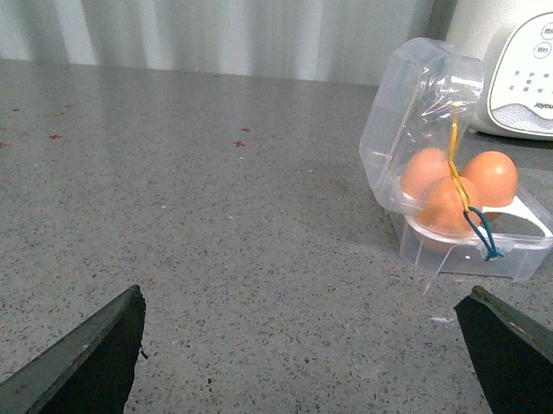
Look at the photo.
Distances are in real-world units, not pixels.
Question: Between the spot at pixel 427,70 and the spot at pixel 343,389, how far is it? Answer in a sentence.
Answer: Between the spot at pixel 343,389 and the spot at pixel 427,70, the distance is 17.7 cm.

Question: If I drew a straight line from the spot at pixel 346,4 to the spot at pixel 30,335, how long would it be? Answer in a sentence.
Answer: The vector from the spot at pixel 346,4 to the spot at pixel 30,335 has a length of 69.6 cm.

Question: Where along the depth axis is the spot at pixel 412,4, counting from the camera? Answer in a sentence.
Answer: The estimated depth of the spot at pixel 412,4 from the camera is 68.3 cm.

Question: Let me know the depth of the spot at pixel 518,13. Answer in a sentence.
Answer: Along the camera's viewing axis, the spot at pixel 518,13 is 44.3 cm out.

